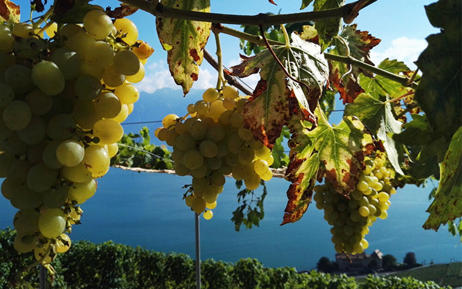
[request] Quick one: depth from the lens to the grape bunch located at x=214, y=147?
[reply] It's about 0.625m away.
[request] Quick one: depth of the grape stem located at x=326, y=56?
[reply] It's about 0.680m away.
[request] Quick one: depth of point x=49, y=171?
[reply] It's about 0.503m away.
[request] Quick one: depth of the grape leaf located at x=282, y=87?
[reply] It's about 0.563m away.
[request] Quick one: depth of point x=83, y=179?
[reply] It's about 0.506m away.
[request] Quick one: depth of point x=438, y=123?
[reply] It's about 0.395m away.
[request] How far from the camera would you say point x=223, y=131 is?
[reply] About 0.634m from the camera.
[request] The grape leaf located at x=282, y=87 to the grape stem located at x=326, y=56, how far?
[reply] The distance is about 0.145m.
